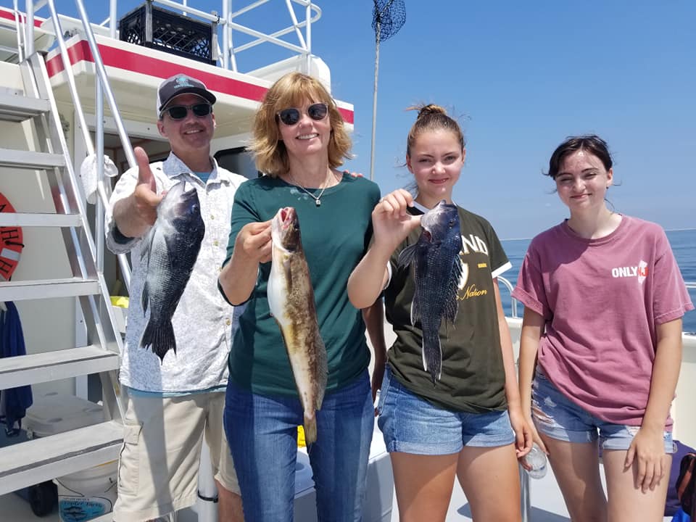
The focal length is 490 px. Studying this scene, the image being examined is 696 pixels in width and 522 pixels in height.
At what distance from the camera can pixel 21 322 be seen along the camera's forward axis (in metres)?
5.36

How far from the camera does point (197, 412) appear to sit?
8.49ft

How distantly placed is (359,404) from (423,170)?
44.4 inches

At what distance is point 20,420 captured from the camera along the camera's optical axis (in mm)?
4797

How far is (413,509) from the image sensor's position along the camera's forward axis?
226 centimetres

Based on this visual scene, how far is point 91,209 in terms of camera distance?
303 inches

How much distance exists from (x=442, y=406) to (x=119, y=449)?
1991 millimetres

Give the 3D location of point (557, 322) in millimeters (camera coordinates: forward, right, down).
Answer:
(2598, 1102, 323)

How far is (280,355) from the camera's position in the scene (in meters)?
2.02

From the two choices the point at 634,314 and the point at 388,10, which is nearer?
the point at 634,314

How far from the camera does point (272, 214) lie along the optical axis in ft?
6.90

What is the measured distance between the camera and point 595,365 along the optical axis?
2.42 meters

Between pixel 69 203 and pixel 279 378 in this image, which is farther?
pixel 69 203

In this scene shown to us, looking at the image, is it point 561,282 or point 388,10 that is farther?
point 388,10

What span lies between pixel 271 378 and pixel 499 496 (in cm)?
122

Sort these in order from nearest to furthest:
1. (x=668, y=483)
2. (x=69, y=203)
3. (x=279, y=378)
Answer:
1. (x=279, y=378)
2. (x=668, y=483)
3. (x=69, y=203)

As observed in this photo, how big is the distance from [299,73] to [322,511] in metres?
1.95

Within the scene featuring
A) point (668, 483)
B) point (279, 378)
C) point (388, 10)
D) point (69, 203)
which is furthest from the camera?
point (388, 10)

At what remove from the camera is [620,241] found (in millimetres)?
2498

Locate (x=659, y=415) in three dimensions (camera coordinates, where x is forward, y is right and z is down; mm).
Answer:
(2316, 1462, 727)

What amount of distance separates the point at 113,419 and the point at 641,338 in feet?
10.3

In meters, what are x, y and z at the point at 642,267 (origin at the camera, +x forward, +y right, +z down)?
(2.43, 1.45, 0.03)

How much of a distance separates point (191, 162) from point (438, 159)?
1.31 meters
